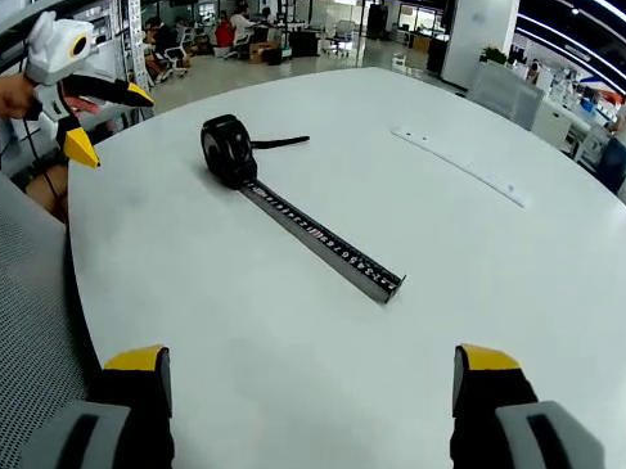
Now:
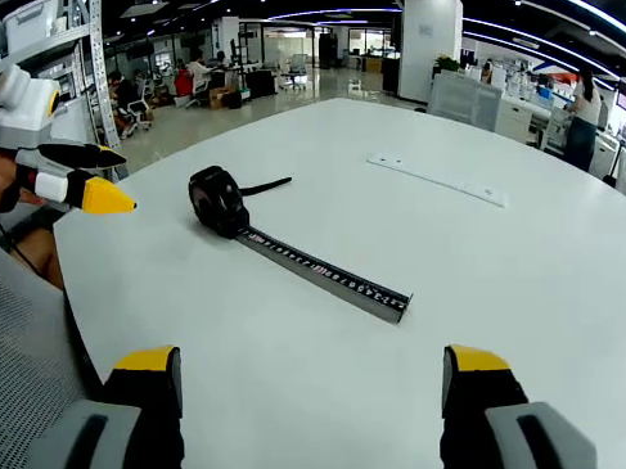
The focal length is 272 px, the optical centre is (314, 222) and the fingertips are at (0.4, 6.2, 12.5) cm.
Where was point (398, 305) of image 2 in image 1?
[388, 285]
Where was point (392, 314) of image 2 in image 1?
[380, 293]
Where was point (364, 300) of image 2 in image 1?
[355, 273]
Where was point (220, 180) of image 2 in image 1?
[231, 129]
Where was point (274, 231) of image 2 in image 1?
[279, 188]
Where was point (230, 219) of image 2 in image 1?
[236, 169]
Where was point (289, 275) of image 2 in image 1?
[286, 235]
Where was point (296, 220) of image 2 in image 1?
[305, 180]
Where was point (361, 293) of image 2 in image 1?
[353, 265]
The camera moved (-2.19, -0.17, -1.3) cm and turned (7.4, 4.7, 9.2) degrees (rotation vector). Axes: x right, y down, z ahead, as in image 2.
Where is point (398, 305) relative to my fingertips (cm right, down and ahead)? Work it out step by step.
Same point in image 1: (388, 285)
Lens distortion: too large to triangulate
Depth ~ 24.6 cm
Right of the camera ~ 8.2 cm
Down from the camera ~ 8.1 cm
From the fingertips = (right, down, depth) - fingertips = (8.2, 8.1, 24.6) - (0.4, 6.2, 12.5) = (7.8, 1.9, 12.1) cm
Between the fingers? no
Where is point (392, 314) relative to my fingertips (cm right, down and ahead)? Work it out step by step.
Same point in image 1: (380, 293)
Lens distortion: too large to triangulate
Depth ~ 24.5 cm
Right of the camera ~ 7.6 cm
Down from the camera ~ 8.9 cm
From the fingertips = (right, down, depth) - fingertips = (7.6, 8.9, 24.5) - (0.4, 6.2, 12.5) = (7.2, 2.7, 12.0) cm
Between the fingers? no
